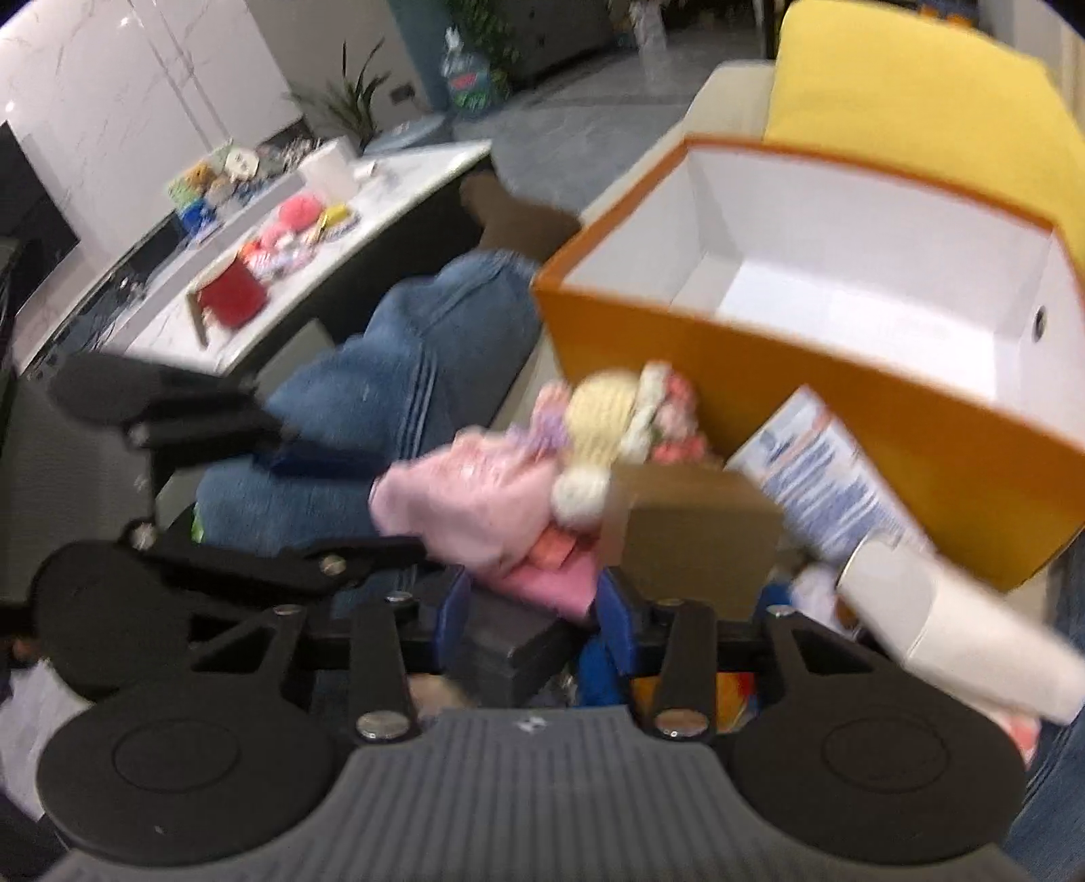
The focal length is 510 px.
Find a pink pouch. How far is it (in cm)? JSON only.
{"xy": [476, 501], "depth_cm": 21.9}
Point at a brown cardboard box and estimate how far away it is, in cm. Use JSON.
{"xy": [687, 531], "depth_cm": 16.9}
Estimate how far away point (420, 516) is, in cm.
22.9
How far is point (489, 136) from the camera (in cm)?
202.8
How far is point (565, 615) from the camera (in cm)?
21.7
